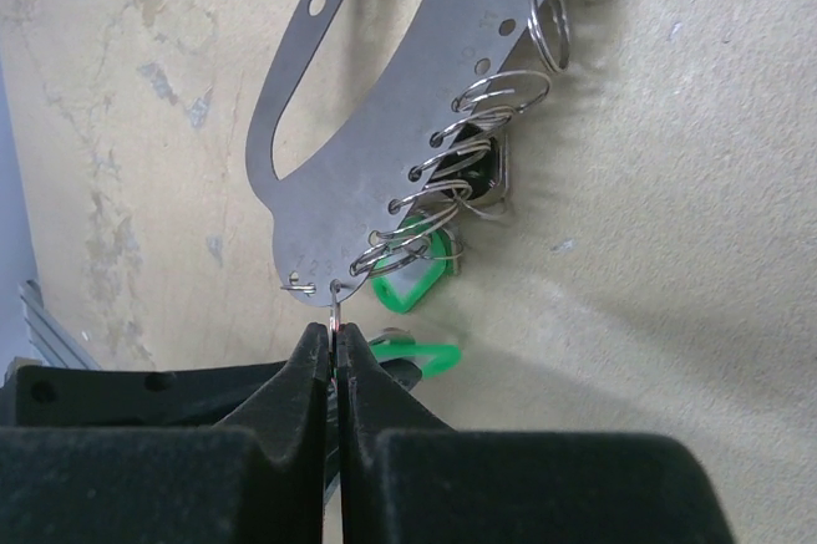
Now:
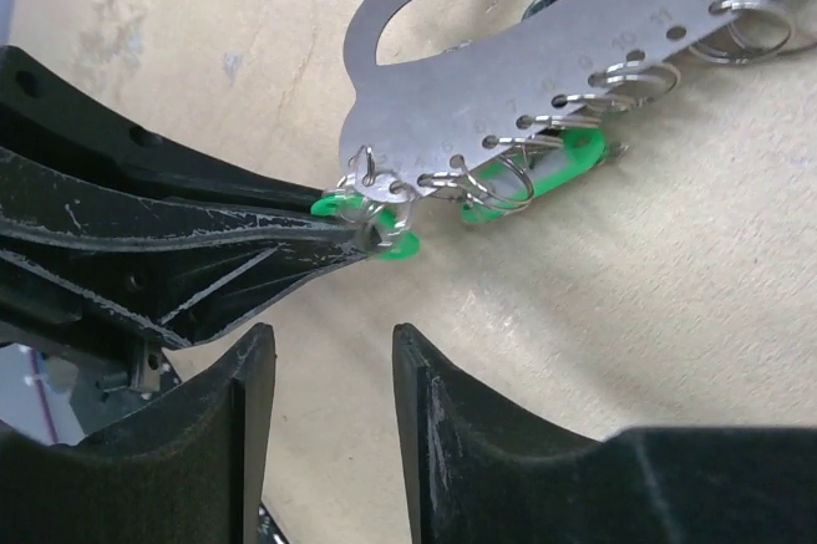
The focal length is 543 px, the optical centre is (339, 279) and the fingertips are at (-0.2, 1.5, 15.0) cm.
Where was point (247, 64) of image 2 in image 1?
[227, 243]
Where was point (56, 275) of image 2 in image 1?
out of view
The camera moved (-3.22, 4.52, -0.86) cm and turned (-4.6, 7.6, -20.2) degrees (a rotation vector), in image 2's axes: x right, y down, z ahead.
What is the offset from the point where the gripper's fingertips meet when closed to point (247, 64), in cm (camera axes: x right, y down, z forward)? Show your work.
Match in image 1: (227, 243)
Lens distortion: small
With the camera's turn undone = (227, 243) rotated by (4.6, -7.6, 20.2) degrees = (177, 146)
Shift in y = 146 - 64 = 82 px
Pixels from centre = 146 - 279 = -133 px
Depth = (focal length * move down - pixels from centre * move ahead) / shift = (543 * 4.52 - (-133) * (-0.86)) / 82 = (2454.36 - 114.38) / 82 = 2339.98 / 82 = 28.5 cm
Right of the camera = (x - centre x) * depth / focal length = (247 - 339) * 28.5 / 543 = -4.8 cm
Down from the camera = (y - centre y) * depth / focal length = (64 - 279) * 28.5 / 543 = -11.3 cm
Offset = (right, down, depth) - fingertips = (-4.8, -11.3, 28.5) - (-0.2, 1.5, 15.0) = (-4.6, -12.8, 13.5) cm
Would closing now pinch that exact spot? no
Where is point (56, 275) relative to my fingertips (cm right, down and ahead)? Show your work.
Match in image 1: out of view, so can't triangulate
Estimated depth ~ 14.6 cm
Right of the camera = (x - centre x) * depth / focal length = (56 - 339) * 14.6 / 543 = -7.6 cm
Down from the camera = (y - centre y) * depth / focal length = (275 - 279) * 14.6 / 543 = -0.1 cm
Offset = (right, down, depth) - fingertips = (-7.6, -0.1, 14.6) - (-0.2, 1.5, 15.0) = (-7.4, -1.6, -0.4) cm
Would closing now pinch that exact spot? no
